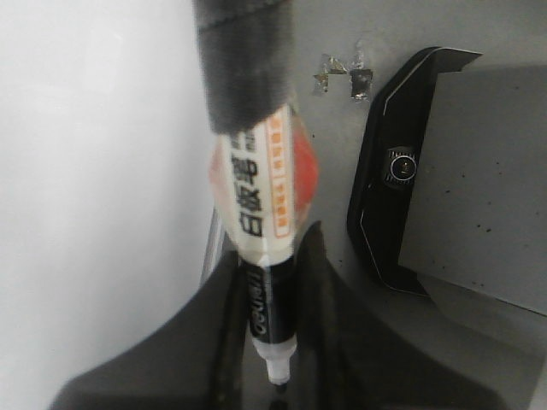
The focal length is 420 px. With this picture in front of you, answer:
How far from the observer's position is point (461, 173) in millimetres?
674

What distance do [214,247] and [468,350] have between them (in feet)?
2.975

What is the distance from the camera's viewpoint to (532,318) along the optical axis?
20.93 inches

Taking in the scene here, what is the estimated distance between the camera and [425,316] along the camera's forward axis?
994 millimetres

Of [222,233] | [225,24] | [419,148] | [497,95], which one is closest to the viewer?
[225,24]

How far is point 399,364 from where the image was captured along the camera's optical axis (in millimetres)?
69

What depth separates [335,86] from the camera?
100.6cm

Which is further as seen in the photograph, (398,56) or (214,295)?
(398,56)

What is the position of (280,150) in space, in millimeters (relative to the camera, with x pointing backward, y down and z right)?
(-103, -9, 2)

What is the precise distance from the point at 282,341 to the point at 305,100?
36.48 inches

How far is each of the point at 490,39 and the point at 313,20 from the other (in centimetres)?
41.2

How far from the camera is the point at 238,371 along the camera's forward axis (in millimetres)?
90

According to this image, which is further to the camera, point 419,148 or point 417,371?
point 419,148

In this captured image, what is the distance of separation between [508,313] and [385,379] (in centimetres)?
62.2

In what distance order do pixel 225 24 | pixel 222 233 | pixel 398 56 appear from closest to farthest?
pixel 225 24, pixel 222 233, pixel 398 56

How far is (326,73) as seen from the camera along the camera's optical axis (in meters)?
1.005

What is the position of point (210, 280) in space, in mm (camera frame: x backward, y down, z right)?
(-106, 24, -16)

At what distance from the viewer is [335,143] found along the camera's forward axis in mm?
1015

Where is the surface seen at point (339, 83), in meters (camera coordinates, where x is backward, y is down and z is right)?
(-1.005, -0.246, 0.157)

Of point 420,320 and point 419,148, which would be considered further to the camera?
point 420,320

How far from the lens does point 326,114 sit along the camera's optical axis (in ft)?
3.316

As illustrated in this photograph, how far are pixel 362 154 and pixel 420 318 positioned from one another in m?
0.411

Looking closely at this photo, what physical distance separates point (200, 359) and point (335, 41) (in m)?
1.016
